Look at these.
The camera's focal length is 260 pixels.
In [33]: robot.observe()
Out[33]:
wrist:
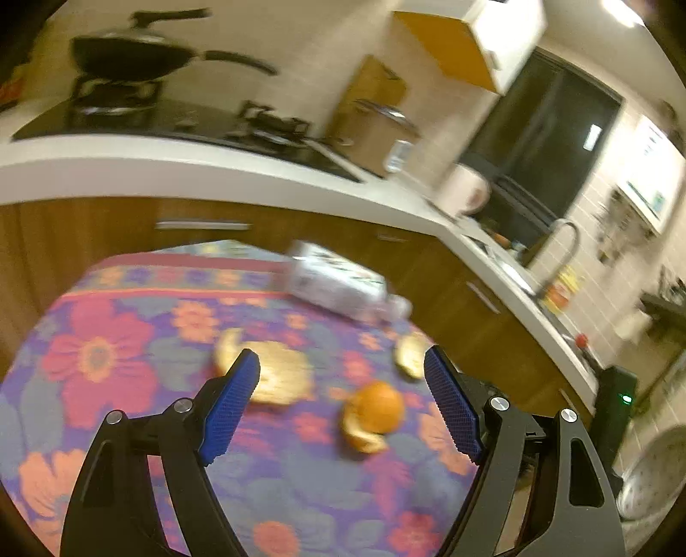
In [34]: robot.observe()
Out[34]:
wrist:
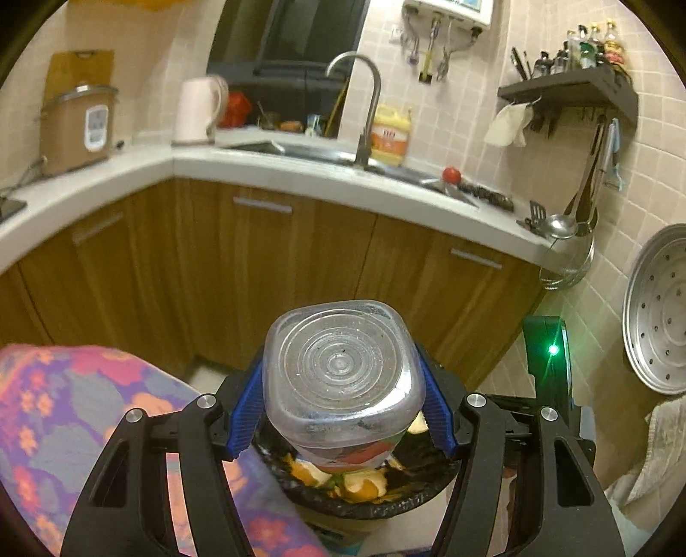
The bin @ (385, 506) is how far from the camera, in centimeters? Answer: 17.6
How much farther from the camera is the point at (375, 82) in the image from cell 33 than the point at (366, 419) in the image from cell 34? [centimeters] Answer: 78.9
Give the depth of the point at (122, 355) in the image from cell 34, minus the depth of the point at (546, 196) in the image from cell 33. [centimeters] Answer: -83.1
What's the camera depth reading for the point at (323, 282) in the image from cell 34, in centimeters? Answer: 64.2
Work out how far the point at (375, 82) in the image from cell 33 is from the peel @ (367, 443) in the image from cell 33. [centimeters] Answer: 119.9
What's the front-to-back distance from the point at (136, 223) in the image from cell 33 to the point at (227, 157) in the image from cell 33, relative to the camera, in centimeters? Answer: 5.0
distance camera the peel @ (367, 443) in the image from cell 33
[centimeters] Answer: 20.9
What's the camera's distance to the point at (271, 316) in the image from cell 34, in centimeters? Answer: 72.6
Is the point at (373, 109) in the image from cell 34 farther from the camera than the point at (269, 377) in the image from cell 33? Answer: Yes.
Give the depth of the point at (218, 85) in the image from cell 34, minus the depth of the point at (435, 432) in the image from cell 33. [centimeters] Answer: 28.7
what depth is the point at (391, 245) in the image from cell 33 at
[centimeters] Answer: 74.4
